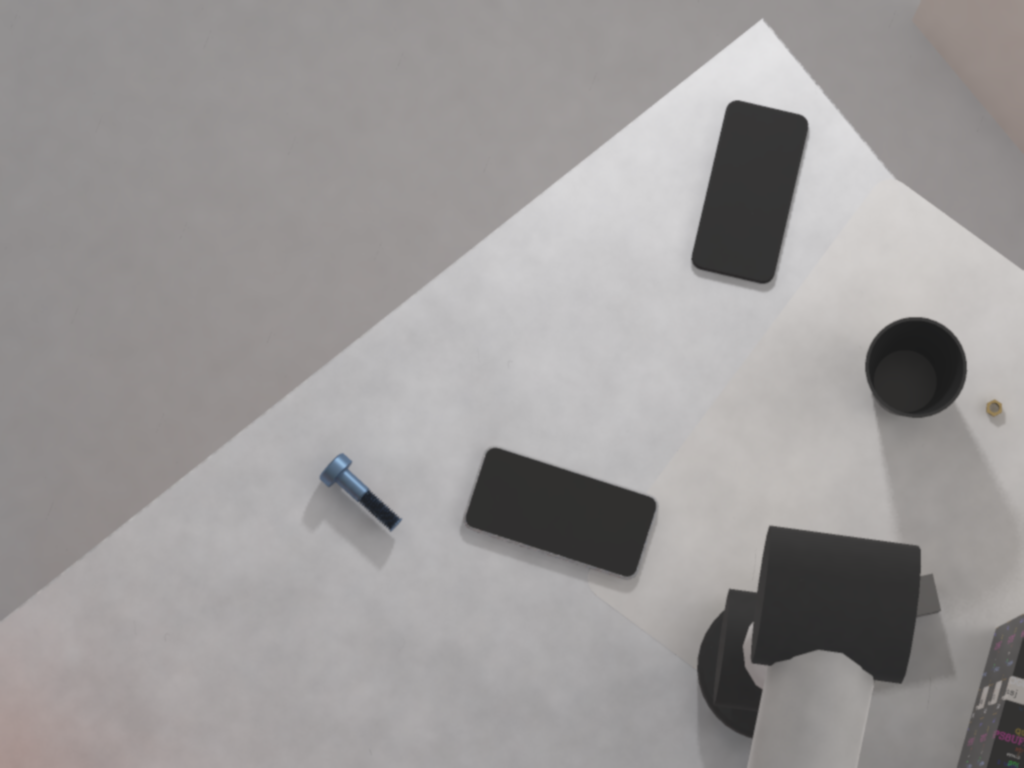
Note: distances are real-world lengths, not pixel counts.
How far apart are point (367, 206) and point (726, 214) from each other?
909 mm

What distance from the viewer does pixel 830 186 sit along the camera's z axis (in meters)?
3.25

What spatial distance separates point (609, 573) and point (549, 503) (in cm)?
7.9

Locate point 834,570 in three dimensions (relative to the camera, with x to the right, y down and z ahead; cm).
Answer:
(21.7, 12.5, 250.8)

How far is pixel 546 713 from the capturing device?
10.467 feet

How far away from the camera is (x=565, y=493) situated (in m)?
3.21

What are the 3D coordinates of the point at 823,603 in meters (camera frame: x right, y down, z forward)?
(0.209, 0.147, 2.501)

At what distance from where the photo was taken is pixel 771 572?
2.50 meters

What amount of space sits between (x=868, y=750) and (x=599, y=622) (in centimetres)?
25.4

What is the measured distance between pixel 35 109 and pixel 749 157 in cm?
112.4

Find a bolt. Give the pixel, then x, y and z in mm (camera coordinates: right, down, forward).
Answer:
[358,490], at (-131, 91, 3193)

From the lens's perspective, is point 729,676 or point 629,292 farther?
point 629,292

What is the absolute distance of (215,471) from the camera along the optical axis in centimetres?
321.8

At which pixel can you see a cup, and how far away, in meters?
(915,367), 3.225 meters

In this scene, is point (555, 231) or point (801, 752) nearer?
point (801, 752)

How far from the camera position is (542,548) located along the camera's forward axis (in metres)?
3.20

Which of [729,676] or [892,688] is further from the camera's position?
[892,688]

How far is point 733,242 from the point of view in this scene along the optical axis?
3.24 m

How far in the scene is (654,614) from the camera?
10.502ft
